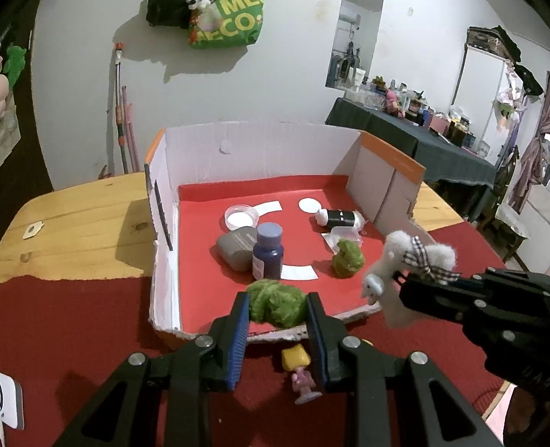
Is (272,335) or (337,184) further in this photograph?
(337,184)

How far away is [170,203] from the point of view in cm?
26.4

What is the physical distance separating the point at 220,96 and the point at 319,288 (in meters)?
1.173

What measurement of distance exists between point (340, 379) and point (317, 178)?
309 millimetres

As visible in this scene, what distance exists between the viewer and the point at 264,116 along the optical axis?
1.210 meters

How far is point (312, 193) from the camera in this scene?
345mm

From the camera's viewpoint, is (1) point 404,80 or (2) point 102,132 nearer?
(2) point 102,132

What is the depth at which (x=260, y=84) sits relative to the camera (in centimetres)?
107.7

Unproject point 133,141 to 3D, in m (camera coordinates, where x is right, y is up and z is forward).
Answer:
(-0.757, 0.455, 1.005)

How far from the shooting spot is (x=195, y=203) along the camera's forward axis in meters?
0.298

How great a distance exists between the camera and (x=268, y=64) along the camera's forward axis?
1.011m

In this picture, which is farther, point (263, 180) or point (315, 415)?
point (263, 180)

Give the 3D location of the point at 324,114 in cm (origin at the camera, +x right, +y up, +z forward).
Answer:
(30.8, 68.7, 129.9)

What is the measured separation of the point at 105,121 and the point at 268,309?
135.1cm

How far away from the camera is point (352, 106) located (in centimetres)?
111.5

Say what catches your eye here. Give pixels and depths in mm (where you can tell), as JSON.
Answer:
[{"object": "clear round lid", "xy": [241, 216]}, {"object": "cable", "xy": [2, 434]}, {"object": "cardboard box", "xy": [262, 146], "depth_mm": 291}, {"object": "grey pouch", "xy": [236, 245], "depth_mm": 222}, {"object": "blue bottle", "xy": [268, 251], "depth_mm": 189}, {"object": "red cloth", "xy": [71, 329]}]

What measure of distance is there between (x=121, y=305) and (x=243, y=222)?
17.0 centimetres

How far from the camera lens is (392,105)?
1.075 meters
